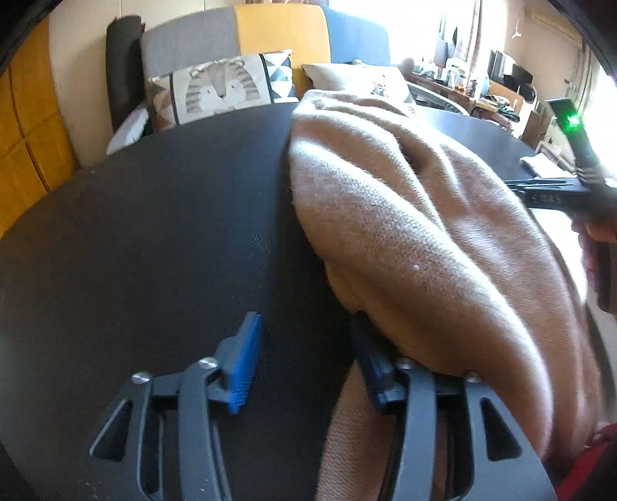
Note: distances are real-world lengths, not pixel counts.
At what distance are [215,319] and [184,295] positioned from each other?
2.7cm

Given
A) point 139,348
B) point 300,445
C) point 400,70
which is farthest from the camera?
point 400,70

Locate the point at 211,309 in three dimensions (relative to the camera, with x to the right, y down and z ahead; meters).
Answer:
(-0.052, 0.029, 0.123)

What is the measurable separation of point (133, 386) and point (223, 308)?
0.240 ft

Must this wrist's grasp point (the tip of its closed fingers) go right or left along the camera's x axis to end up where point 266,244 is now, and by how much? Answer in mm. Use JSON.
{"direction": "left", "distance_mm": 25}

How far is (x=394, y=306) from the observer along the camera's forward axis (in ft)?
0.26

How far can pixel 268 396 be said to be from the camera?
3.80 inches

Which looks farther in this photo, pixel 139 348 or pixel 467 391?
pixel 139 348

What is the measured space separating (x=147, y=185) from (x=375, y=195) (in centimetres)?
23.4

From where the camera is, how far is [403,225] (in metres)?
0.08

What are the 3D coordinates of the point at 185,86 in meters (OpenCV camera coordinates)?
(-0.374, -0.540, 0.527)

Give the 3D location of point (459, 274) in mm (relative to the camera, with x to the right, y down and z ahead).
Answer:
(49, 5, 63)

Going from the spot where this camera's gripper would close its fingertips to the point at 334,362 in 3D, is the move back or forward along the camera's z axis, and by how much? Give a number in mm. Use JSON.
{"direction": "back", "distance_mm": 23}

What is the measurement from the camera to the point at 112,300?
0.12 meters

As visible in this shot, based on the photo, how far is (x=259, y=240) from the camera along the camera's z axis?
0.508 ft

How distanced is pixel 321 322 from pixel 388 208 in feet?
0.23

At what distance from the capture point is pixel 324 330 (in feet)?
0.39

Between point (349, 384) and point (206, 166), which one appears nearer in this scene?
point (349, 384)

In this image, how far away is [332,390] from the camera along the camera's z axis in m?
0.10

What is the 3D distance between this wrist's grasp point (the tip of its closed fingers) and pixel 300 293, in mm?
15

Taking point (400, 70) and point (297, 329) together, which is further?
point (400, 70)

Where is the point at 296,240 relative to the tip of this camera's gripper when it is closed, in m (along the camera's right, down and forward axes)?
(-0.005, -0.046, 0.025)

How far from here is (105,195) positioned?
200 mm

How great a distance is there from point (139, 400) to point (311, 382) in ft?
0.25

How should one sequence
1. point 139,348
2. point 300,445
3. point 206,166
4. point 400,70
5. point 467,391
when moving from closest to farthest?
point 467,391 → point 300,445 → point 139,348 → point 206,166 → point 400,70

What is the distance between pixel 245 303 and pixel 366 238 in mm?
77

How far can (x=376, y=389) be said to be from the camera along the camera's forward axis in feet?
0.21
